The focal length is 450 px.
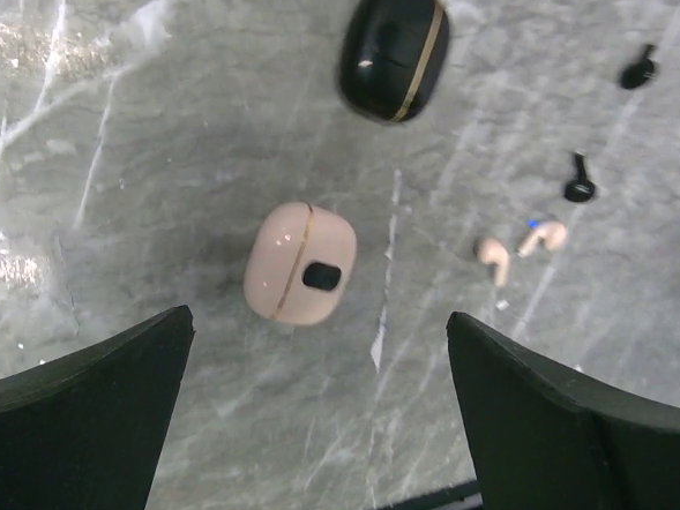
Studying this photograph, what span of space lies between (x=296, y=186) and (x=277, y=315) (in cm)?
5.8

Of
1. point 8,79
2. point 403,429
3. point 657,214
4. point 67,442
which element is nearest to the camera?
point 67,442

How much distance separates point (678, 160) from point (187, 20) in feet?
1.062

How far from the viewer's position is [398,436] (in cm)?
27.4

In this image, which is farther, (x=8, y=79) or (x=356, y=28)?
(x=356, y=28)

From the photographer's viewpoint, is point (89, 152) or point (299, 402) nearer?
point (89, 152)

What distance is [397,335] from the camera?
252 millimetres

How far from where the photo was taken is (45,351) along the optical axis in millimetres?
180

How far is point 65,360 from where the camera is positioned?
9.6 centimetres

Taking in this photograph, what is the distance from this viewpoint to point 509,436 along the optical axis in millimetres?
94

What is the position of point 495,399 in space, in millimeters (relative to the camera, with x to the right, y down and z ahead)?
(35, 33, 102)

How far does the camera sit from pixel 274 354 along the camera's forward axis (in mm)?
223

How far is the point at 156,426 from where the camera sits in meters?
0.122

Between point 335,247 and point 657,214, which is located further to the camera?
point 657,214

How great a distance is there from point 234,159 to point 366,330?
0.369 ft

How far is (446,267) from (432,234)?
2.2cm

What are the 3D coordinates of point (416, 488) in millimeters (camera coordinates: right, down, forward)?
(51, 155, 295)

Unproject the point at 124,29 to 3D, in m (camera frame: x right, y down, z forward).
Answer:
(-0.078, -0.081, 0.162)

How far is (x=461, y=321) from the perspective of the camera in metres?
0.133

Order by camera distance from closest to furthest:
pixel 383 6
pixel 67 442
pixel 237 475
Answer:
pixel 67 442 < pixel 383 6 < pixel 237 475

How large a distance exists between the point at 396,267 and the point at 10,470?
0.191 m

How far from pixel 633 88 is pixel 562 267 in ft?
0.368

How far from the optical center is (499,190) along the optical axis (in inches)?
9.98
